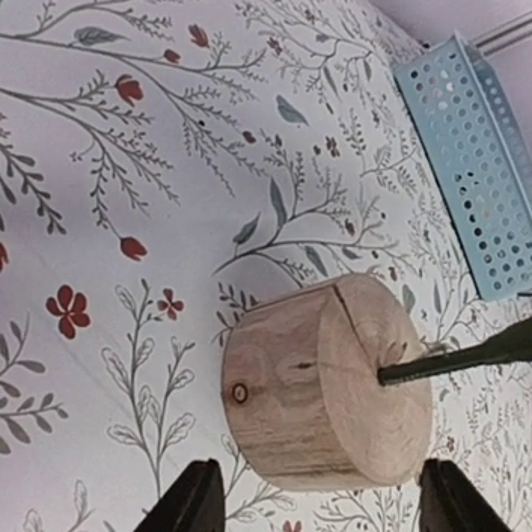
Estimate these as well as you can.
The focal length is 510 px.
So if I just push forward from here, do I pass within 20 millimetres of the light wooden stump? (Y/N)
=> N
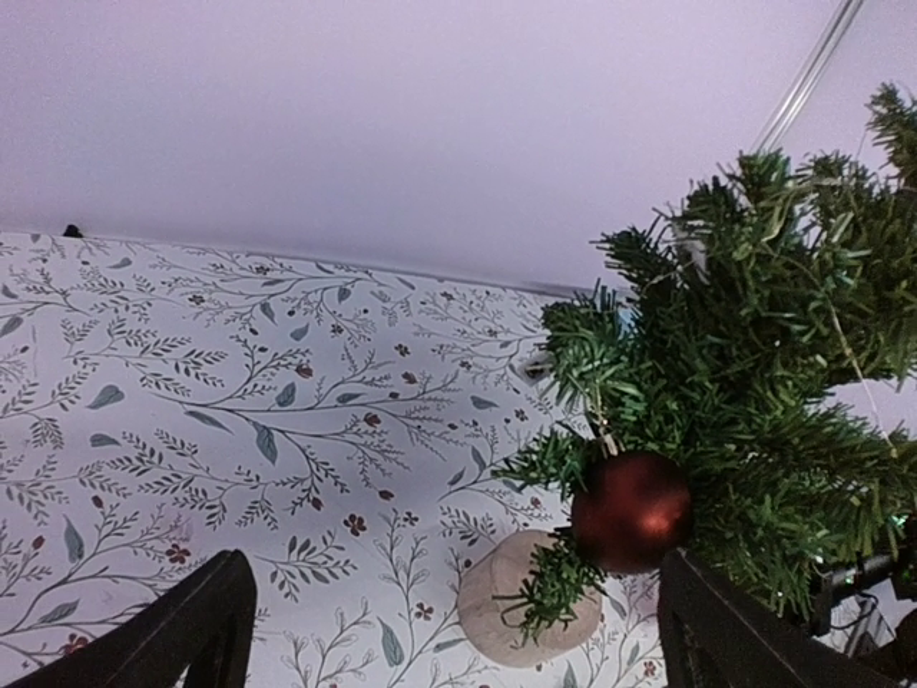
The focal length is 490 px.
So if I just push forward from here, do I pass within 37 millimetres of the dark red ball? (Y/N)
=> N
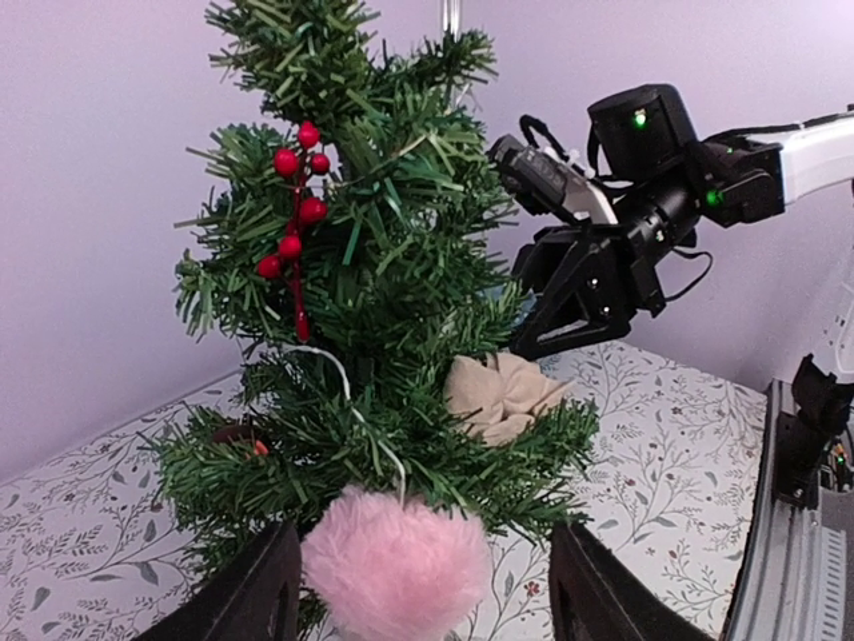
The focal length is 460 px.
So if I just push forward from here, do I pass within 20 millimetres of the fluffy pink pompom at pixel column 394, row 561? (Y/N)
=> N
